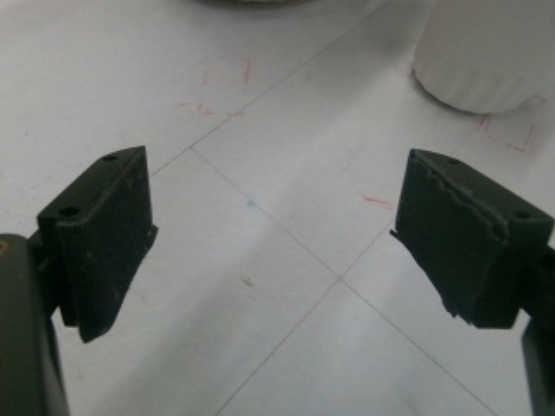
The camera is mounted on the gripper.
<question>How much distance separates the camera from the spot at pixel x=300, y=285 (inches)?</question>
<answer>6.0</answer>
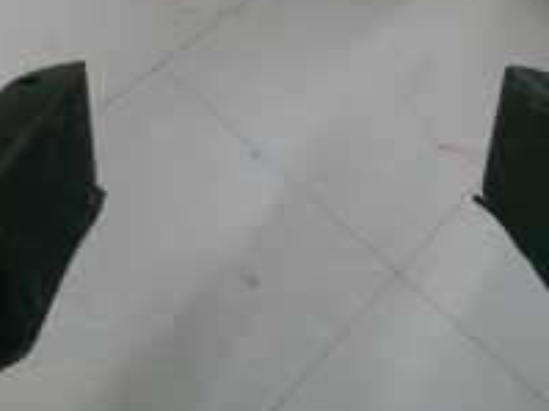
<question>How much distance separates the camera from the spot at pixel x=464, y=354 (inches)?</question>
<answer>5.8</answer>
